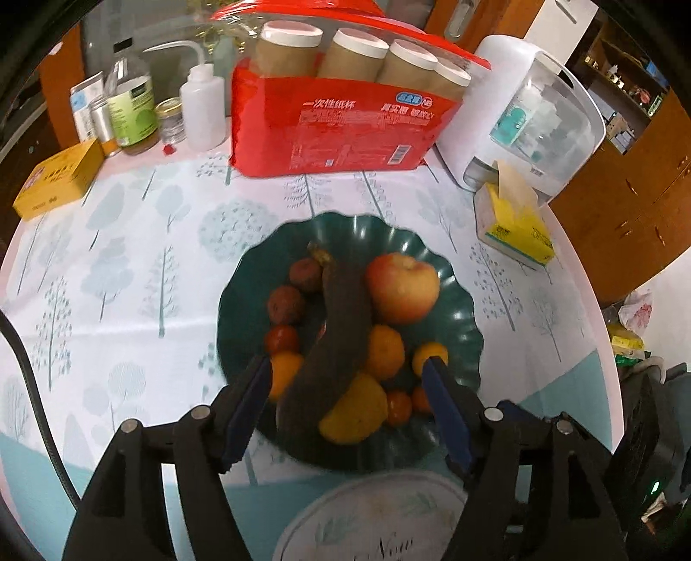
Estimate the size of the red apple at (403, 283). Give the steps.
Actual span ≈ 5.9 cm
Edges: (393, 253), (416, 321)
Span in pixels = √((416 − 393)² + (321 − 253)²) = 72 px
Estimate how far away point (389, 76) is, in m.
0.208
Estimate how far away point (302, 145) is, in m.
0.264
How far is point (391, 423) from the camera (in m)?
0.192
